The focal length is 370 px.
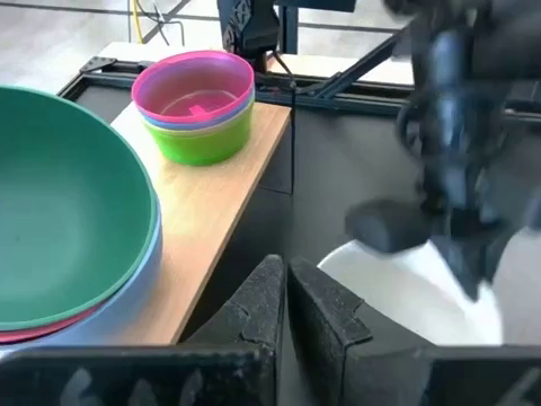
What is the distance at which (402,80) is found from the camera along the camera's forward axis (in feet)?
2.264

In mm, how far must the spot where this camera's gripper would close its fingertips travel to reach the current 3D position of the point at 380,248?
164

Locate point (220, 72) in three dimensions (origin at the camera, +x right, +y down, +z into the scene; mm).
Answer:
(-52, -134, 375)

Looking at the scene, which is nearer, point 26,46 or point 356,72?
point 356,72

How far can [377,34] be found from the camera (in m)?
2.457

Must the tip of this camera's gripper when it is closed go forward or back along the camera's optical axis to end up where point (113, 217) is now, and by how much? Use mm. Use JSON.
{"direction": "forward", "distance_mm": 144}

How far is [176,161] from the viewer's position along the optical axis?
0.360 meters

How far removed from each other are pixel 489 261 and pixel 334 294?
27.1cm

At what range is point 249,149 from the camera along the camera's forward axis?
37.3cm

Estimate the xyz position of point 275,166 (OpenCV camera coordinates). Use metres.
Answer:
(0.007, -0.055, 0.553)

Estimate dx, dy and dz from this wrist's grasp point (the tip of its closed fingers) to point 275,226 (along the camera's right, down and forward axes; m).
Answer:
(0.002, 0.010, 0.376)

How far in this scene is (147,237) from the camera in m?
0.222

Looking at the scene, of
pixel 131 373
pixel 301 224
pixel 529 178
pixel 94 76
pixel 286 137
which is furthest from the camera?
pixel 94 76

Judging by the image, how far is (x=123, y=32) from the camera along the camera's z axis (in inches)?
113.75

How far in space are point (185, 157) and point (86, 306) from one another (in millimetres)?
190

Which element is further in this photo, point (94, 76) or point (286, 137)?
point (94, 76)

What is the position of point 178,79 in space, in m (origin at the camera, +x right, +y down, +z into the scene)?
(-0.095, -0.127, 0.373)

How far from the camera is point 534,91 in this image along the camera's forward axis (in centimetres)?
20.1

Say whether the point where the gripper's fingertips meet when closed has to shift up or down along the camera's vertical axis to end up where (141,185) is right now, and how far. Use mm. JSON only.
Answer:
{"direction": "up", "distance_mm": 32}

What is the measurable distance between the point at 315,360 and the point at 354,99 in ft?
2.012

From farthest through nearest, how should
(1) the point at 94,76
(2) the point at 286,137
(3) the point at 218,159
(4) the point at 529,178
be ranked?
(1) the point at 94,76 → (2) the point at 286,137 → (3) the point at 218,159 → (4) the point at 529,178

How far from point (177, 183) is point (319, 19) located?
8.617 feet

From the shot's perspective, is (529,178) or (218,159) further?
(218,159)

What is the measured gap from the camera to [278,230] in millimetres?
480

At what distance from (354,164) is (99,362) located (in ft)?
1.798

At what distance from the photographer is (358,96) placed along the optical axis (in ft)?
2.127

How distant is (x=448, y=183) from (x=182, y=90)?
269 millimetres
